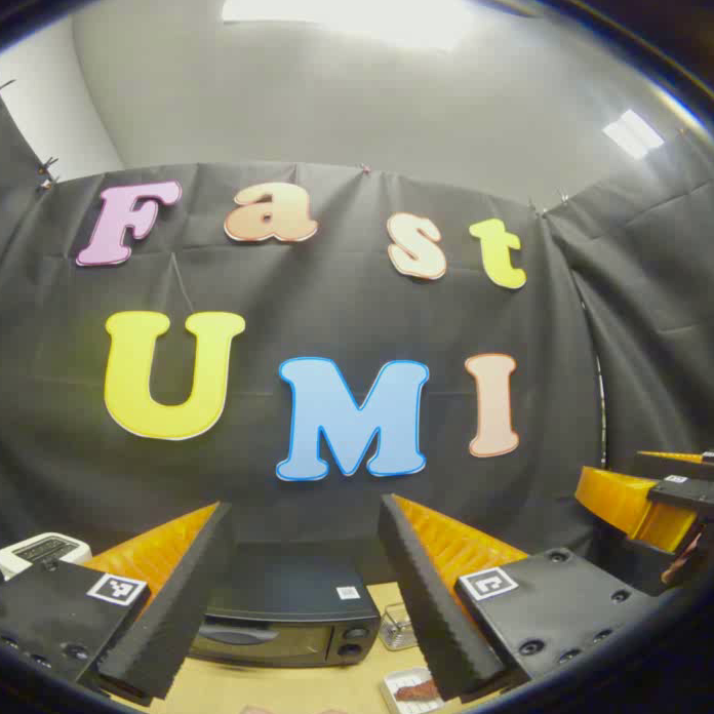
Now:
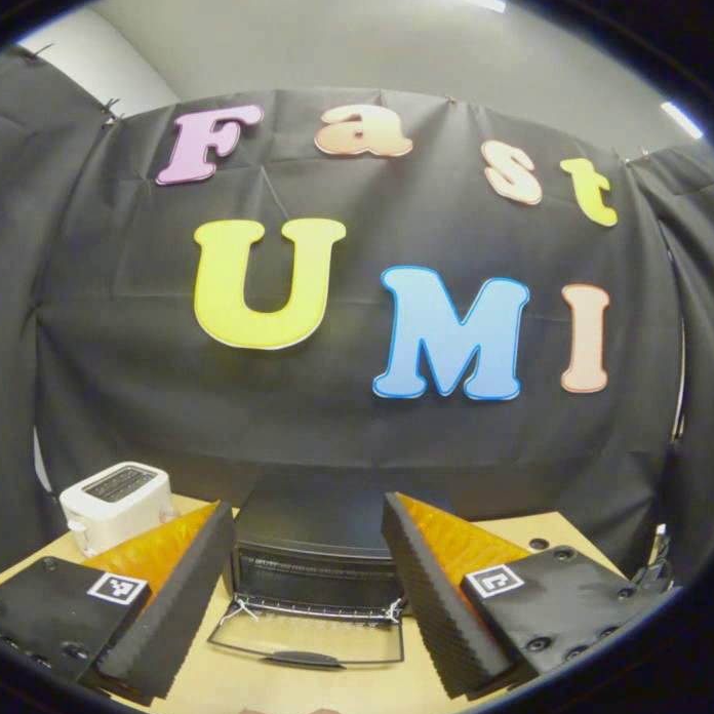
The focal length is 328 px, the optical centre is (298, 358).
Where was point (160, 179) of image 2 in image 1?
[79, 259]
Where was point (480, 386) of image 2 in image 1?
[384, 464]
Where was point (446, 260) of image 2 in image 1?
[346, 345]
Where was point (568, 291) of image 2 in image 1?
[471, 363]
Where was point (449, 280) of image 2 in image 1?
[347, 367]
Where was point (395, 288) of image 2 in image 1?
[293, 380]
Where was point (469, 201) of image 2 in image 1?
[370, 283]
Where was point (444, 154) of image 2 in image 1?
[349, 234]
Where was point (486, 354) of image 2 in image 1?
[387, 434]
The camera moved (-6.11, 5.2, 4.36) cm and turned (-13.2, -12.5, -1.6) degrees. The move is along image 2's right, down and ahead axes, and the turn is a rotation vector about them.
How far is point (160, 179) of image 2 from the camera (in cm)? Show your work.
Same point in image 1: (79, 259)
Lens distortion: too large to triangulate
Depth by eye ≈ 74.6 cm
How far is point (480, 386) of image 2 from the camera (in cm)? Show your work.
Same point in image 1: (384, 464)
Lens distortion: too large to triangulate
Depth by eye ≈ 65.5 cm
